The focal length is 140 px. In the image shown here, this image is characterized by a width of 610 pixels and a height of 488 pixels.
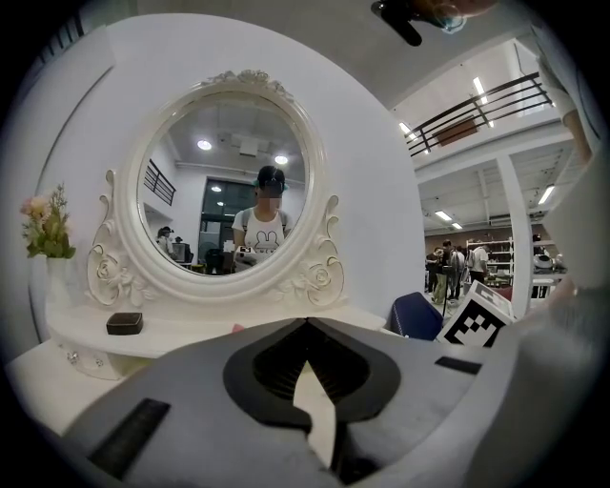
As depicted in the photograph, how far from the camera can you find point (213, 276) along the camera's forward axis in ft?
0.875

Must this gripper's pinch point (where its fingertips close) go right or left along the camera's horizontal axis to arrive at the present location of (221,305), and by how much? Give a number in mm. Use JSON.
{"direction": "left", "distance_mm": 184}

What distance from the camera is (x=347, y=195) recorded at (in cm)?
45.9

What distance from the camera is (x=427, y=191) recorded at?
254.9 cm

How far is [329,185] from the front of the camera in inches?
16.06

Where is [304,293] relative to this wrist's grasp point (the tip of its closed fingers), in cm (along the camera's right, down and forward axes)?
(-1.2, 6.9, 23.6)

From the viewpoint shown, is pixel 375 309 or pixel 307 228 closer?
pixel 307 228

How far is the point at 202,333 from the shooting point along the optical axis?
0.678ft

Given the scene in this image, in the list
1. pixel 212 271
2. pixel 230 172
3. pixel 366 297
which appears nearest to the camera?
pixel 212 271

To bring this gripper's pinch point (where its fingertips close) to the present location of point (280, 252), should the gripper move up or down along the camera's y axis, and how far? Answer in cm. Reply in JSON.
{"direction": "up", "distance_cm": 3.5}

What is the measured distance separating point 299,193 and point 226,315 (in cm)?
34.9

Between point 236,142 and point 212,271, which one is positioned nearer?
point 212,271

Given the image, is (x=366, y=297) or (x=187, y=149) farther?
(x=366, y=297)

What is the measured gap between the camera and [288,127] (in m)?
0.394

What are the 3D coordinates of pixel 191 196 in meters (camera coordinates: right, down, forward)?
(-0.281, -0.115, 0.288)

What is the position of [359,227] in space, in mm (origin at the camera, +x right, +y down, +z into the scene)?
(184, -57, 474)

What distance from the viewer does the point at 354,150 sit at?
0.503 m

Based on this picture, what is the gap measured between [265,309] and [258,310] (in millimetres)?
15

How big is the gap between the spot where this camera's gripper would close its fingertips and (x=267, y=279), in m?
0.213

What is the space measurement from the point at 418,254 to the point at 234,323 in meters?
0.903

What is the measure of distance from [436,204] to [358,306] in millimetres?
4558

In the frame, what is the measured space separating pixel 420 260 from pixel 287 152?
869 mm

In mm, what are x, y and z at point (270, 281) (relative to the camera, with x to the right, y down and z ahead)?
(-79, 83, 305)

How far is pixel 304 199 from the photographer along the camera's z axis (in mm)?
384

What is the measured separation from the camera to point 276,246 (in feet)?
1.097

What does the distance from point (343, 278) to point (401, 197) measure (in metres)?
0.568

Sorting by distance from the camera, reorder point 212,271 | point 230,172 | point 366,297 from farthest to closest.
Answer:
point 366,297, point 230,172, point 212,271
